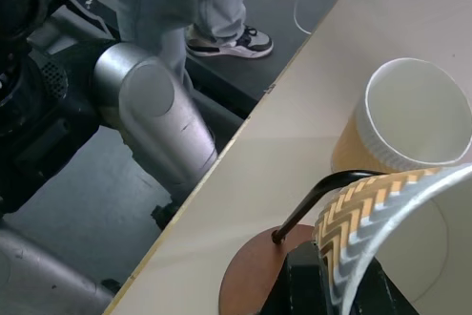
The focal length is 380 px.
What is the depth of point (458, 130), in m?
0.239
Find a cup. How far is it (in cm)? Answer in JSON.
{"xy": [411, 122], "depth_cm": 26.9}
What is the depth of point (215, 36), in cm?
110.3
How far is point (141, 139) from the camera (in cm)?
42.6
